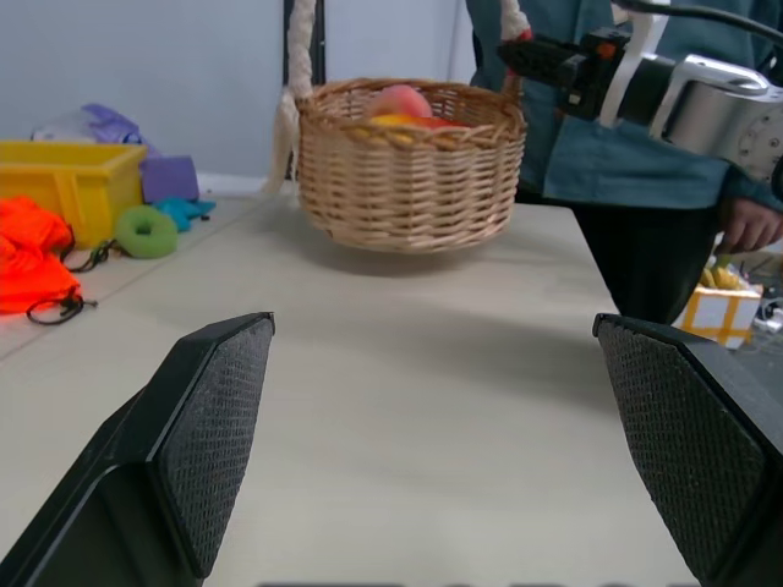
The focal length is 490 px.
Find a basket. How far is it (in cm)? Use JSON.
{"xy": [410, 184], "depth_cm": 35.1}
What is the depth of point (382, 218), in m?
0.364
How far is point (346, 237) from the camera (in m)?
0.381
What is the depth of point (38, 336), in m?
0.310
